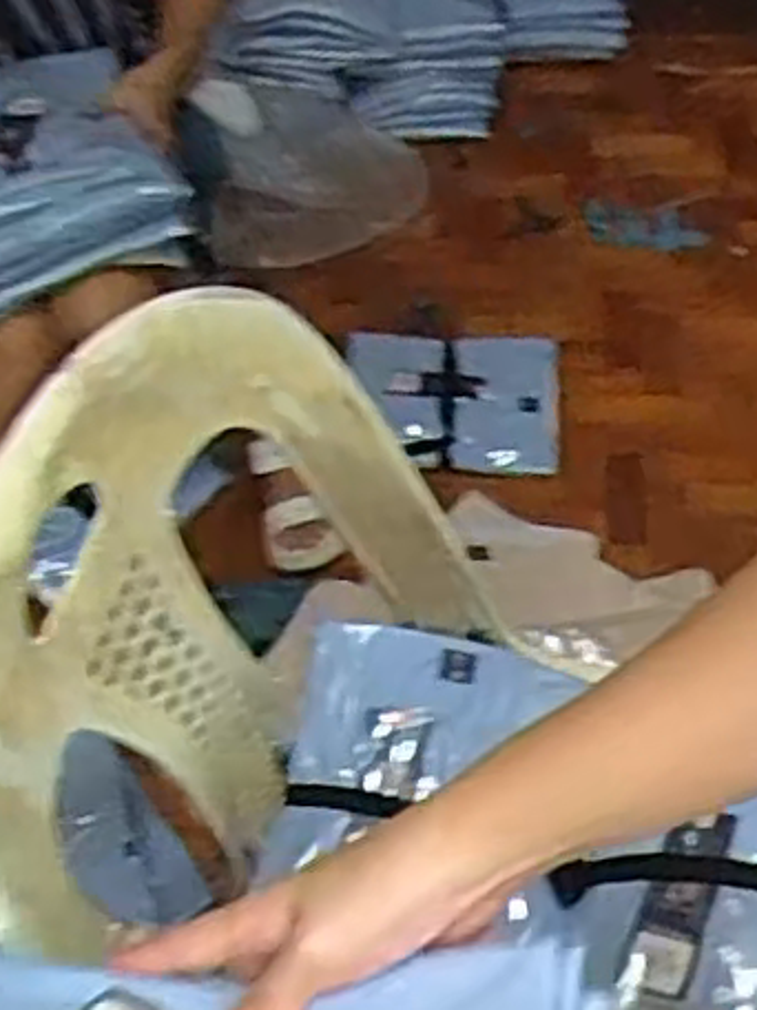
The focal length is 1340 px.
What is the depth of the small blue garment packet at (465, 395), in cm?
165.0
